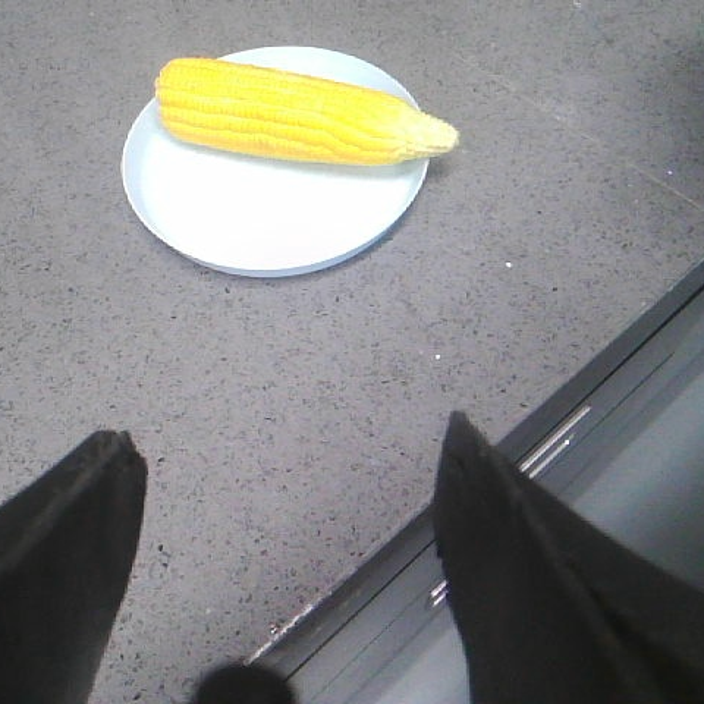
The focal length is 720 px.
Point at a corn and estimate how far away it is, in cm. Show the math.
Pixel: (276, 113)
Opposite edges: (155, 94), (456, 143)
Apparent size = √((456 - 155)² + (143 - 94)²) = 305 px
Real size ≈ 17.7 cm
Distance from the camera = focal length · real size / apparent size = 720 · 17.7 / 305 = 41.8 cm
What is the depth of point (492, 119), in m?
0.45
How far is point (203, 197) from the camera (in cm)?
43.1
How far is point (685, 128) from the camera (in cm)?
43.6
